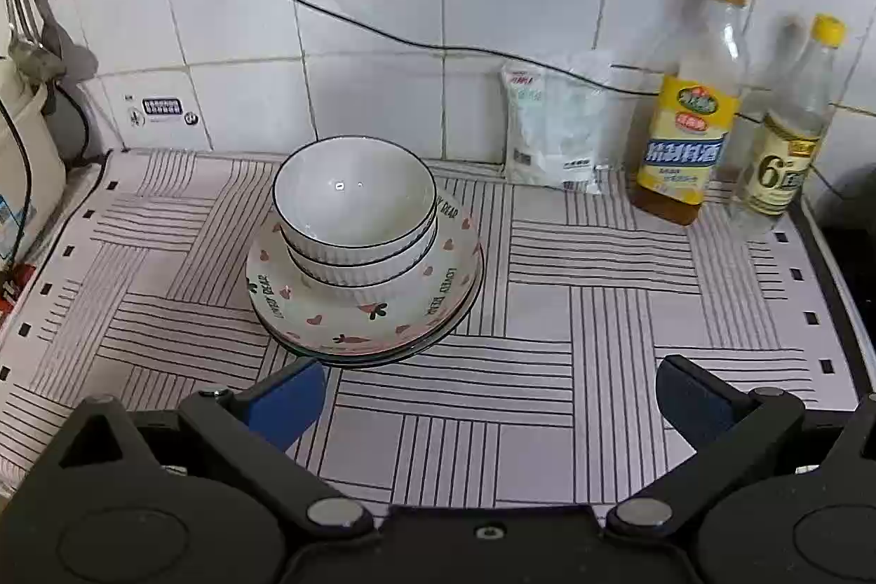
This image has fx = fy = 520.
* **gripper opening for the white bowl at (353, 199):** 11.7 cm
